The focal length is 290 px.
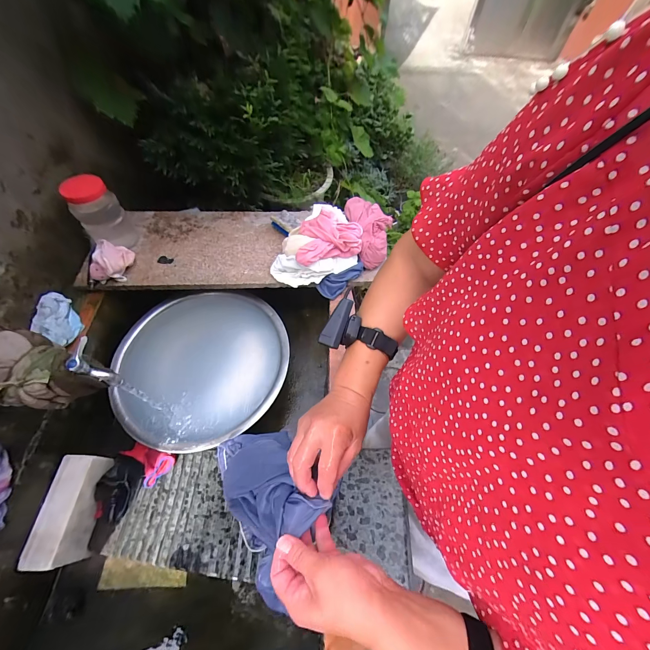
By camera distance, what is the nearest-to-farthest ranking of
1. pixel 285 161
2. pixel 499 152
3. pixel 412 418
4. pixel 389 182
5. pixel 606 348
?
pixel 606 348
pixel 499 152
pixel 412 418
pixel 285 161
pixel 389 182

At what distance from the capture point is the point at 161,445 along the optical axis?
2.161 ft

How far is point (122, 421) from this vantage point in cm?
68.3

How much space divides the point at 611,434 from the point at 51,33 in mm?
1216

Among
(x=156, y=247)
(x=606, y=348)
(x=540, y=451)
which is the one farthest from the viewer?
(x=156, y=247)

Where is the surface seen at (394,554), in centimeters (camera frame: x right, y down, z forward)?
(10.3, 33.8, 42.5)

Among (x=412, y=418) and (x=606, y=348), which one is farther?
(x=412, y=418)

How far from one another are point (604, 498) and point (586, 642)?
78mm

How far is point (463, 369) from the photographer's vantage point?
0.735 feet

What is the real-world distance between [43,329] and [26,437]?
0.739ft

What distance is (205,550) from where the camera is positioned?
0.538 meters

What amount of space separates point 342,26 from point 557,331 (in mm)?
1569

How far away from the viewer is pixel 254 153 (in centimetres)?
86.6

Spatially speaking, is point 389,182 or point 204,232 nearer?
point 204,232

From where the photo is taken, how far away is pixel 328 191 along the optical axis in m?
1.137

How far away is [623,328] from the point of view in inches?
5.57

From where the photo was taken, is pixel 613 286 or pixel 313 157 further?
pixel 313 157

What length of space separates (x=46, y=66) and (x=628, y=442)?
1279mm

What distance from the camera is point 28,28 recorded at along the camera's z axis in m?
0.679

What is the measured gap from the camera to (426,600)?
10.71 inches

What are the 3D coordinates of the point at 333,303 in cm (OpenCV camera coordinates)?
(2.3, -5.6, 75.2)

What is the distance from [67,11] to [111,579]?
1.274 metres

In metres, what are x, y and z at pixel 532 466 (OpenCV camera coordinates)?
(0.123, 0.084, 0.171)
